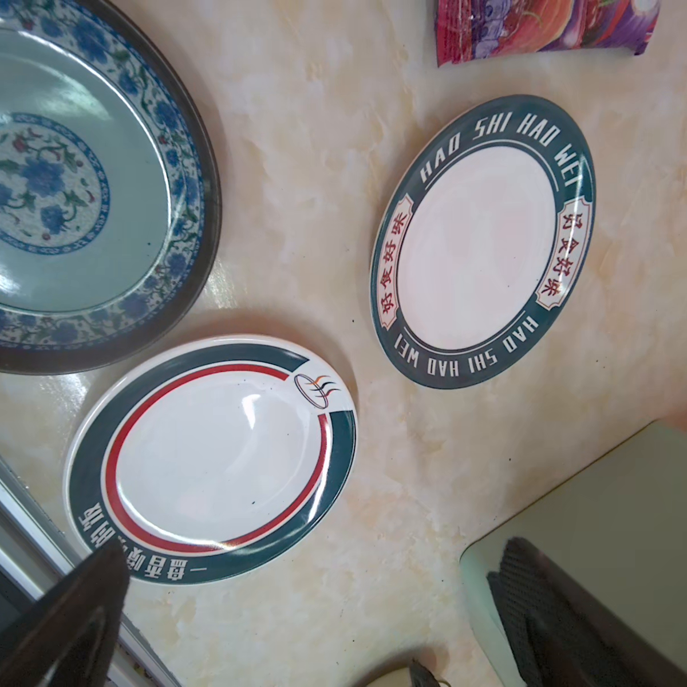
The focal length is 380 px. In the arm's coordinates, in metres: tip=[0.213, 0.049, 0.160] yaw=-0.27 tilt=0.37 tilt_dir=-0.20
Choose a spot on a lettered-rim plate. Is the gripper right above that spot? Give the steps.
Lettered-rim plate: pixel (165, 561)
Where the gripper would land: (216, 320)
Offset right in the picture ≈ -0.053 m
Offset up in the picture ≈ -0.154 m
Picture right, in the arm's axes = (cos(yaw), sin(yaw)) = (cos(-0.27), sin(-0.27)) = (0.964, -0.267)
Picture up, in the arm's axes = (-sin(yaw), cos(yaw)) = (0.267, 0.964)
Move = offset right × picture right + offset up × picture up = -0.053 × (0.964, -0.267) + (-0.154) × (0.267, 0.964) = (-0.092, -0.134) m
New position = tip + move = (0.213, 0.049) + (-0.092, -0.134) = (0.121, -0.085) m
Length of the move = √((-0.092)² + (-0.134)²) = 0.163 m
Lined up (within 0.02 m)? 0.163 ≥ 0.02, so no
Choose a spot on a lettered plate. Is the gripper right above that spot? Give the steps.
Lettered plate: pixel (490, 213)
Where the gripper would land: (216, 320)
Offset right in the picture ≈ 0.183 m
Offset up in the picture ≈ 0.047 m
Picture right, in the arm's axes = (cos(yaw), sin(yaw)) = (cos(-0.27), sin(-0.27)) = (0.964, -0.267)
Picture up, in the arm's axes = (-sin(yaw), cos(yaw)) = (0.267, 0.964)
Move = offset right × picture right + offset up × picture up = 0.183 × (0.964, -0.267) + 0.047 × (0.267, 0.964) = (0.189, -0.004) m
New position = tip + move = (0.213, 0.049) + (0.189, -0.004) = (0.402, 0.045) m
Length of the move = √(0.189² + (-0.004)²) = 0.189 m
Lined up (within 0.02 m)? 0.189 ≥ 0.02, so no
